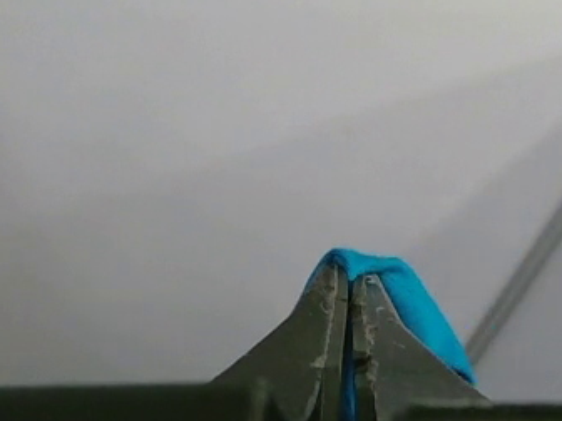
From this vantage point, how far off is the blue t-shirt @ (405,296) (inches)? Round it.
Estimated at 5 in.

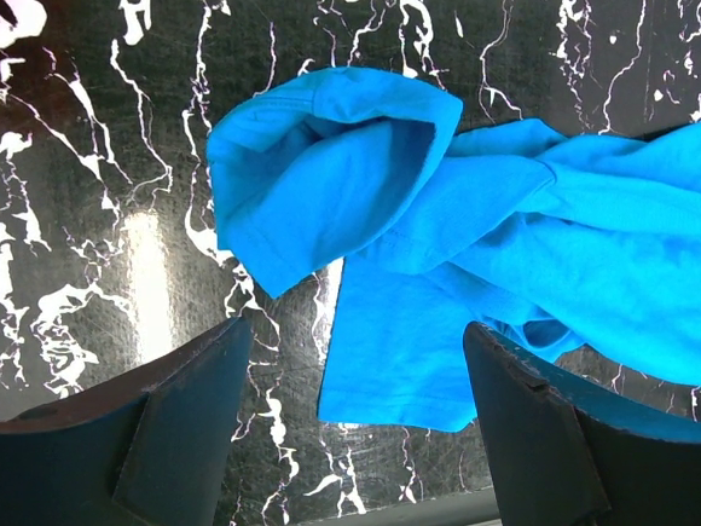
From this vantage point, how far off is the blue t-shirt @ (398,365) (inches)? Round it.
Estimated at 11 in.

